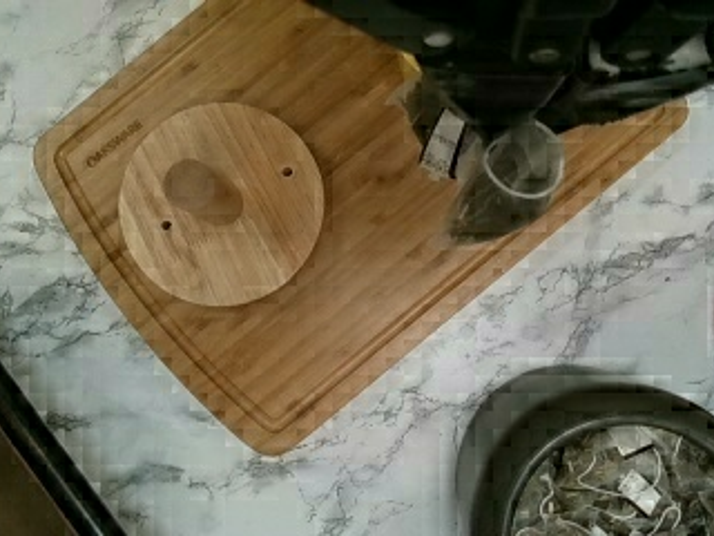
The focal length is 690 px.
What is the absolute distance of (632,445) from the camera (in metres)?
0.369

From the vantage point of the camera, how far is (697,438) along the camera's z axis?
1.160 ft

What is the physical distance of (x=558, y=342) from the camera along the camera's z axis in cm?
49.5

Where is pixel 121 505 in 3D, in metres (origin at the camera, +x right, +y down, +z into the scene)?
(-0.173, 0.175, 0.518)

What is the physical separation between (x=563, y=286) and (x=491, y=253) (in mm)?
58

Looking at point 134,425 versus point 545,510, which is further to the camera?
point 134,425

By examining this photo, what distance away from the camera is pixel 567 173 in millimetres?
490

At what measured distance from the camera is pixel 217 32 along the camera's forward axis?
1.694 feet

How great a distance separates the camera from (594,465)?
14.80 inches

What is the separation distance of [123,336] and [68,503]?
130 mm

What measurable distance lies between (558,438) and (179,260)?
274 millimetres

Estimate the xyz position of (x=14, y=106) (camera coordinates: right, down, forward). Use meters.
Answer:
(-0.264, -0.125, 0.545)

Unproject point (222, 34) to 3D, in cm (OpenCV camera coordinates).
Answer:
(-10.0, -17.3, 51.6)

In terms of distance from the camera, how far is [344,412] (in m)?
0.505

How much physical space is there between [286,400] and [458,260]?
0.161 metres

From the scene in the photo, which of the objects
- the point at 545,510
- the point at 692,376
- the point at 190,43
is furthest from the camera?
the point at 190,43

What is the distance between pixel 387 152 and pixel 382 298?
4.15 inches

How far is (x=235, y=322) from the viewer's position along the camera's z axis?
49.9 cm

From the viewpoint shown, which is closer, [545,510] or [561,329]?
[545,510]

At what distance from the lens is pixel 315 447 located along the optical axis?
19.93 inches

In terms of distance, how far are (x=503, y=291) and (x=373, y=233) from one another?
0.104 m

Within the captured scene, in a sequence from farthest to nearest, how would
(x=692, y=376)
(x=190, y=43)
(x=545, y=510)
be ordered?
(x=190, y=43)
(x=692, y=376)
(x=545, y=510)
